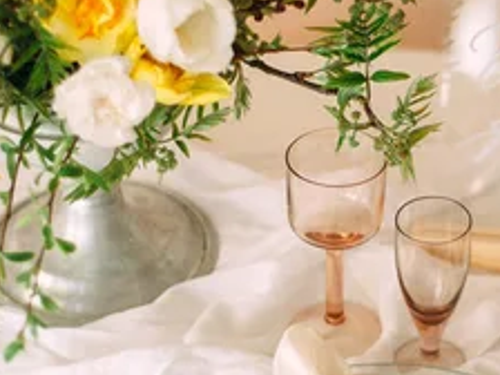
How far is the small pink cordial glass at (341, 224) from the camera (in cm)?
109.3
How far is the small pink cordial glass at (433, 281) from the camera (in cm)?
102.9
